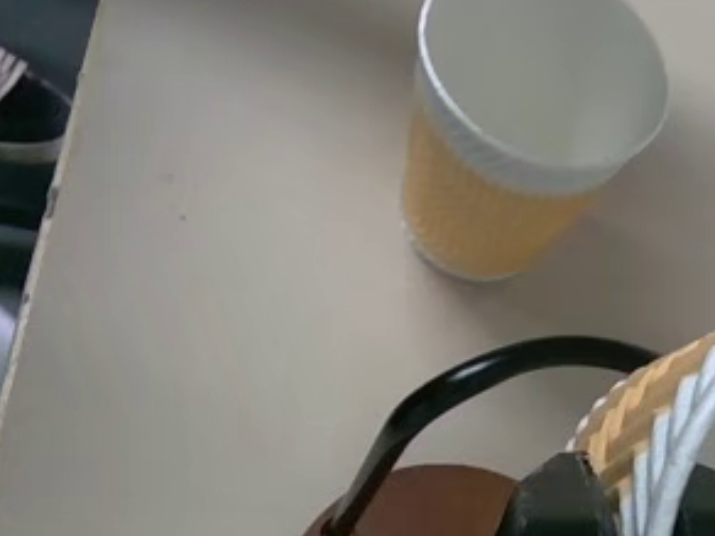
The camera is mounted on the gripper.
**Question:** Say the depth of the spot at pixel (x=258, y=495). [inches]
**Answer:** approx. 11.2 inches

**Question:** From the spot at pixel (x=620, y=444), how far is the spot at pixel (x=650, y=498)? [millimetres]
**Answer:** approx. 8 millimetres

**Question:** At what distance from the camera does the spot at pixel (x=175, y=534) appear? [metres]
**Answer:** approx. 0.278 metres

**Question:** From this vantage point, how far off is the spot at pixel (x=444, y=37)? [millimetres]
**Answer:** approx. 282 millimetres

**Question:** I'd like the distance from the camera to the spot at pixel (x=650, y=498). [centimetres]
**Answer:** approx. 6.9 centimetres

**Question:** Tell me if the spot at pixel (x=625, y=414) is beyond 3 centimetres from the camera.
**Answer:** yes

